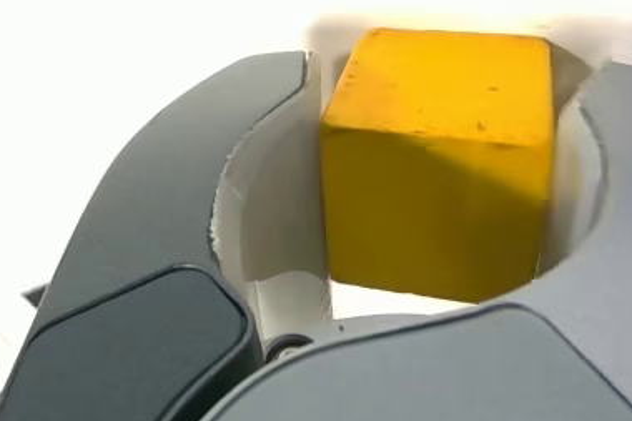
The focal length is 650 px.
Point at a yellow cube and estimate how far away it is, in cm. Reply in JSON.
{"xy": [438, 158], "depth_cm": 10.8}
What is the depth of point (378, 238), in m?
0.119
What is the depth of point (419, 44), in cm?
13.6
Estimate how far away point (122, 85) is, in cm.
17.5
